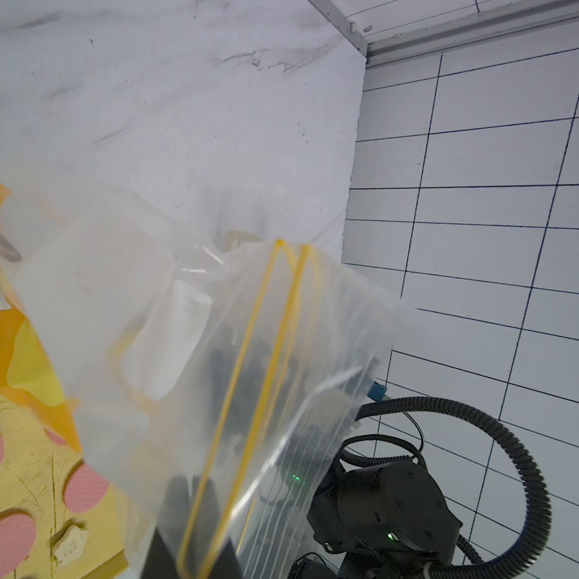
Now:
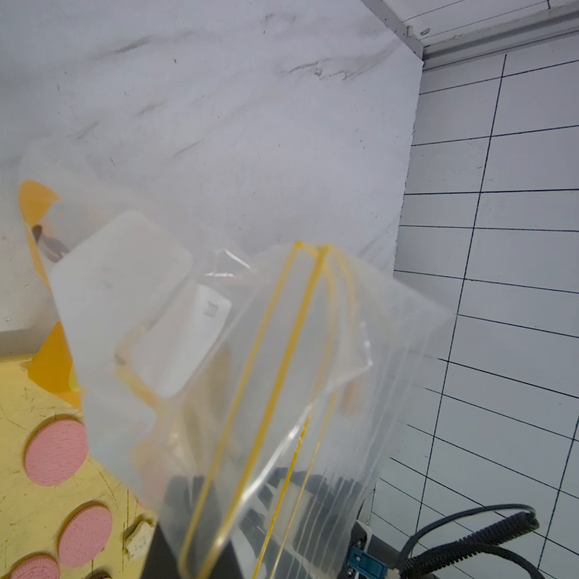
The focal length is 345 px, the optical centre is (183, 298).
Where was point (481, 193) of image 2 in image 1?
[420, 188]
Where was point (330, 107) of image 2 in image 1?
[269, 99]
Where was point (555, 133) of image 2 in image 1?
[484, 132]
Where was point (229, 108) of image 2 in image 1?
[156, 96]
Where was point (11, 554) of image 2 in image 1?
out of view
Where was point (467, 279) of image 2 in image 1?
[408, 271]
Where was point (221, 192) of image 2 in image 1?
[151, 183]
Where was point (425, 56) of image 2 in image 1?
[369, 54]
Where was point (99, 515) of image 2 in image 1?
[20, 523]
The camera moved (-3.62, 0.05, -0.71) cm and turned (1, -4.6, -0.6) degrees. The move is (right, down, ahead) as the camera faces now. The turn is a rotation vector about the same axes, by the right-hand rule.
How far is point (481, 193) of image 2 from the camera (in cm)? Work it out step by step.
Same point in image 1: (420, 188)
Lens distortion: small, but non-square pixels can throw off triangulation
Estimated depth: about 56.0 cm
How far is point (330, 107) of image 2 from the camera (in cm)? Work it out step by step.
Same point in image 1: (269, 99)
Lens distortion: small, but non-square pixels can throw off triangulation
Estimated depth: about 39.5 cm
